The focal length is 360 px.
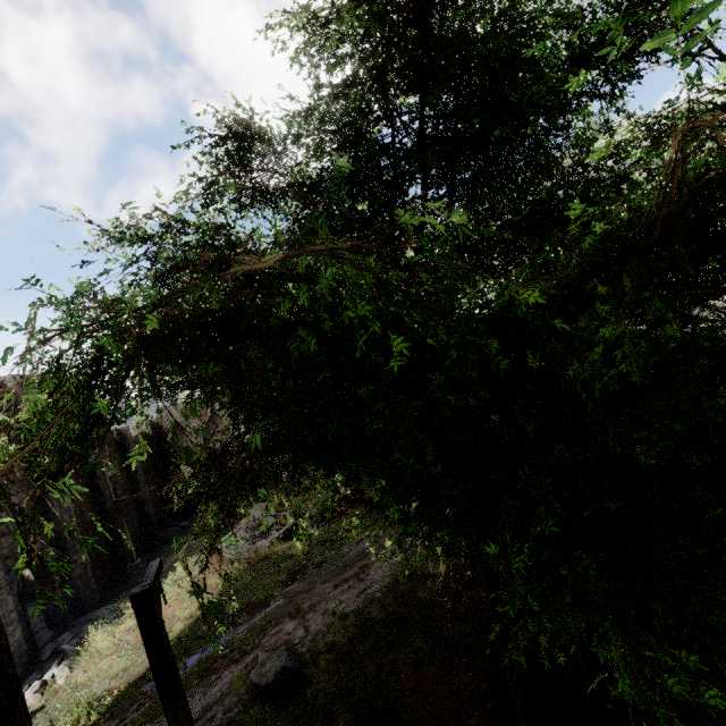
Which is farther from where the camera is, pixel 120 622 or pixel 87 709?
pixel 120 622

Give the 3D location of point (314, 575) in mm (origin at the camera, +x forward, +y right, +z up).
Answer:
(14781, -1963, -8661)

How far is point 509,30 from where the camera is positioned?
10.7ft

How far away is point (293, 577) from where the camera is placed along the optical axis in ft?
49.9

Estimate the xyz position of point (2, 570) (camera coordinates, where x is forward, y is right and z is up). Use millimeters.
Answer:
(14070, -13960, -8024)

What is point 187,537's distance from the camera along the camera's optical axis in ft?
81.8

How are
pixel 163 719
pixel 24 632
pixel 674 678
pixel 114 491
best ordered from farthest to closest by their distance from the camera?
pixel 114 491 → pixel 24 632 → pixel 163 719 → pixel 674 678

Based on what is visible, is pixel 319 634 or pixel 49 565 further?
pixel 319 634

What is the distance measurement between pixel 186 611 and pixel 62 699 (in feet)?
13.4

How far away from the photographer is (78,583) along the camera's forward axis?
1781cm

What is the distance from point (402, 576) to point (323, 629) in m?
3.16

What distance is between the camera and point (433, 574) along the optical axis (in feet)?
41.8

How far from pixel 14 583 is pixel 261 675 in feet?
40.0

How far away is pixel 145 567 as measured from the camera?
2173 centimetres

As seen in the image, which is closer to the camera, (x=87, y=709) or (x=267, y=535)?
(x=87, y=709)

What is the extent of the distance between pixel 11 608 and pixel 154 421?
19.6 meters

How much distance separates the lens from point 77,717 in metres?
10.9

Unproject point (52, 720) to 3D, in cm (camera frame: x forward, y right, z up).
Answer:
(1146, -980, -1130)

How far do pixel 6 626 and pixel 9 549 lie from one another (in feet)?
9.65

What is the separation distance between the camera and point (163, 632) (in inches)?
238

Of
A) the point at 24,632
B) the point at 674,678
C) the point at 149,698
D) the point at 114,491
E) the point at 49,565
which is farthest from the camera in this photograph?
the point at 114,491

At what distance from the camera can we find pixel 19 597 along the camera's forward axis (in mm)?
14867

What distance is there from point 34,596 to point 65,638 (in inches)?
352
